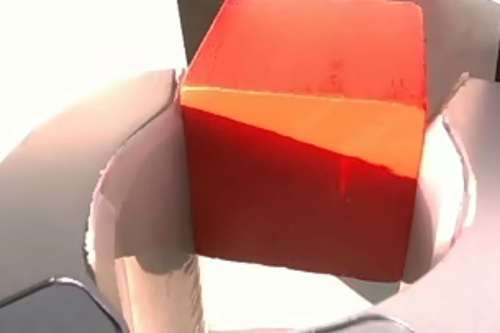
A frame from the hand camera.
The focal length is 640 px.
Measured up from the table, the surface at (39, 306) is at 11.0 cm.
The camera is 15.1 cm above the table.
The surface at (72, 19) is 0.0 cm above the table.
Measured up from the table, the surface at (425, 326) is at 10.7 cm.
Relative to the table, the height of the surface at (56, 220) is 9.7 cm.
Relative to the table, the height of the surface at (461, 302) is 10.3 cm.
